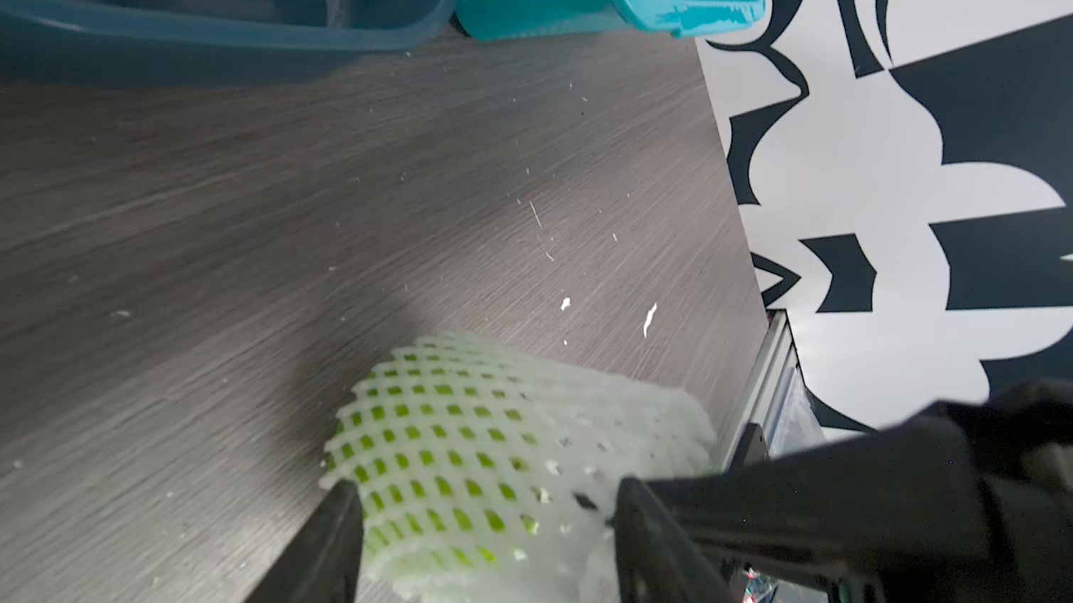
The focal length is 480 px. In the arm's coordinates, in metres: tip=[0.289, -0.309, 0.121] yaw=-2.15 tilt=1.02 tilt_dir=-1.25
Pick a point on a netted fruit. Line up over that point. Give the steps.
Netted fruit: pixel (450, 447)
Spot straight below the gripper: (268, 453)
Error right in the image ≈ 0.020 m
Error up in the image ≈ 0.006 m
Image right, in the arm's axes = (cos(yaw), sin(yaw)) = (cos(-2.15), sin(-2.15)) = (-0.547, -0.837)
Image up, in the arm's axes = (-sin(yaw), cos(yaw)) = (0.837, -0.547)
Move = error right × image right + error up × image up = 0.020 × (-0.547, -0.837) + 0.006 × (0.837, -0.547) = (-0.006, -0.020) m
New position = tip + move = (0.289, -0.309) + (-0.006, -0.020) = (0.283, -0.329) m
Length of the move = √((-0.006)² + (-0.020)²) = 0.021 m
Lined up before the move (within 0.02 m)? 0.021 ≥ 0.02, so no
